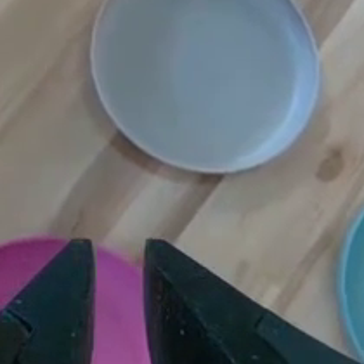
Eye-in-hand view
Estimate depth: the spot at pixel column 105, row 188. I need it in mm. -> 431 millimeters
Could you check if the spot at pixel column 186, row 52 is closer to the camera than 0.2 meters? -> nope
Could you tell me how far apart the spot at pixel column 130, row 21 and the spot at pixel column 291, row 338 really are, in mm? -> 423 millimeters
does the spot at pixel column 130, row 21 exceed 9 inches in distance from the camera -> yep
